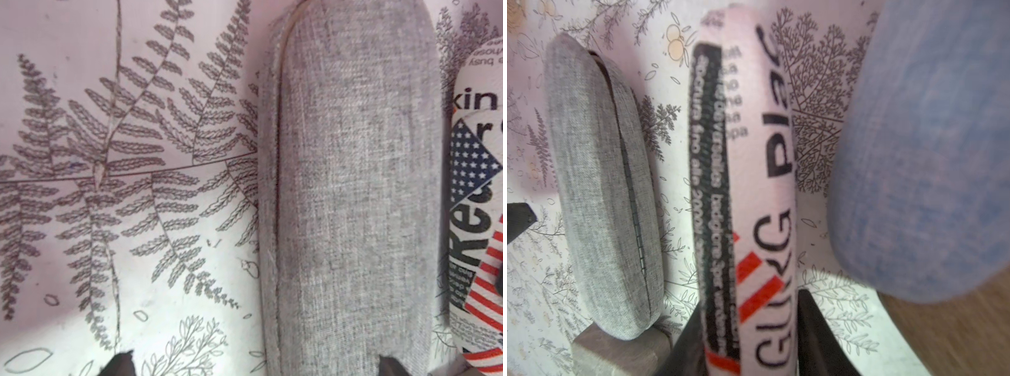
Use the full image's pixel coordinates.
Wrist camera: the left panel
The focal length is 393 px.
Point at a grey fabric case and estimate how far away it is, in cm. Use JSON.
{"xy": [351, 210], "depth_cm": 12.0}
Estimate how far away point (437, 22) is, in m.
0.18
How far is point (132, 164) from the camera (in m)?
0.11
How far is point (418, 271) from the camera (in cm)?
12.9
